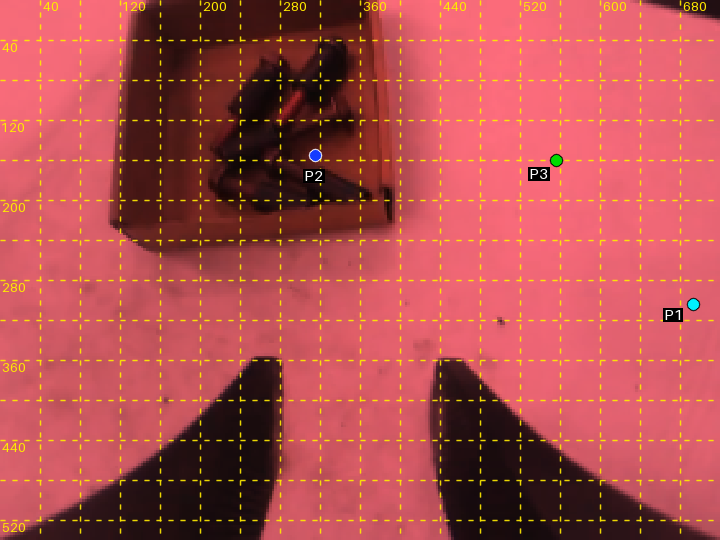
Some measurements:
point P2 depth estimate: 0.335m
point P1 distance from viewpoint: 0.274m
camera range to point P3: 0.312m
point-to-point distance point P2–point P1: 0.217m
